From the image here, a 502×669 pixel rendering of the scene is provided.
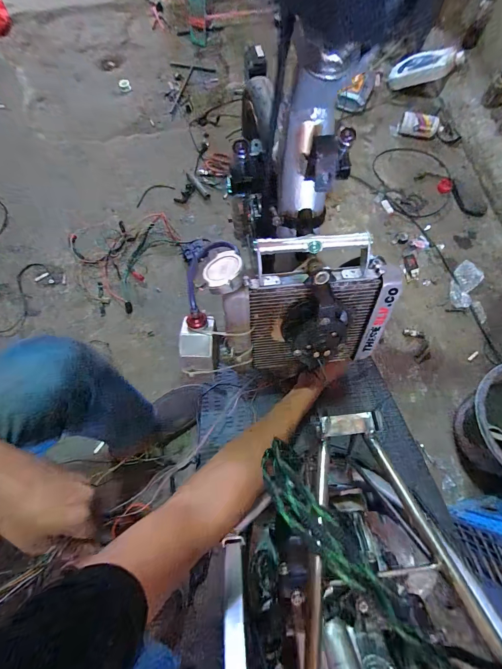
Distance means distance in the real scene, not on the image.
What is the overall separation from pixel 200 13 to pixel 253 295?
1.742 meters

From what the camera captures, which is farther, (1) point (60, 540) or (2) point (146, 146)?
(2) point (146, 146)

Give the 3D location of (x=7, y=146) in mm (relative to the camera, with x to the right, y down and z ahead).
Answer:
(-909, -700, 1166)

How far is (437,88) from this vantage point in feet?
3.857

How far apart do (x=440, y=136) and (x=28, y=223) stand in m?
1.504

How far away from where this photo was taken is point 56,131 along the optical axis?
122.3 cm

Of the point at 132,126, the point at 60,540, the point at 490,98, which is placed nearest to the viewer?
the point at 60,540

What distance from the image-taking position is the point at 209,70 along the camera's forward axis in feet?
4.313

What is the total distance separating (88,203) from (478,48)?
5.037 feet

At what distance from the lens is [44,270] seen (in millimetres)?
1010

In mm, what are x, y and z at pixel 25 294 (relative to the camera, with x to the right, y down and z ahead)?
(-706, -125, 979)

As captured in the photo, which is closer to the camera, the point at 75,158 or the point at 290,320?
the point at 290,320

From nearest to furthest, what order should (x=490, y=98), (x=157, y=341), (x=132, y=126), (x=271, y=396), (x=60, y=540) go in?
(x=60, y=540)
(x=271, y=396)
(x=157, y=341)
(x=490, y=98)
(x=132, y=126)

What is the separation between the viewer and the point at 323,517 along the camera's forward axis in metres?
0.271

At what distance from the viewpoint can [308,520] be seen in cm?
27.5

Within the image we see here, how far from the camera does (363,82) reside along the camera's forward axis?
111.7cm

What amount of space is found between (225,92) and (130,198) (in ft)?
2.061

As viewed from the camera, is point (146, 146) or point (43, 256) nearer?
point (43, 256)

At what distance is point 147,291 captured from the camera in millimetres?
986

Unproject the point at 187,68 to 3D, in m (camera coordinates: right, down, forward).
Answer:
(-0.261, -1.098, 1.292)

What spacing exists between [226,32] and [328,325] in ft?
5.419

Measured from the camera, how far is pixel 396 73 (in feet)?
3.915

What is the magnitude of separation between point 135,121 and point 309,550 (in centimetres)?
148.1
